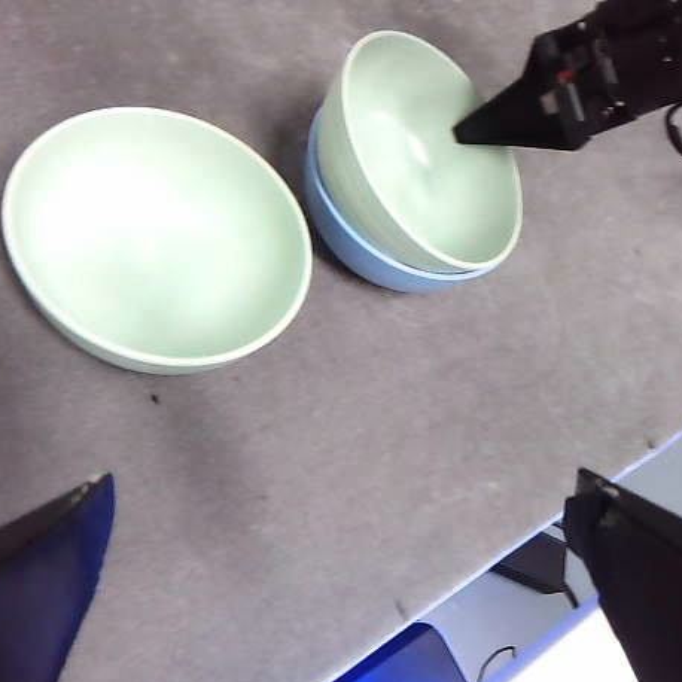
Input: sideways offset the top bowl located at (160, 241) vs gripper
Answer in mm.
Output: Looks like 99 millimetres left.
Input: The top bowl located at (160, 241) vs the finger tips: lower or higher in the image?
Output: The top bowl located at (160, 241) is higher in the image.
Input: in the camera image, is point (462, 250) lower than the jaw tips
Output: No.
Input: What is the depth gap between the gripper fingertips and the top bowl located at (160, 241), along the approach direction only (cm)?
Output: Around 24.6 centimetres forward.
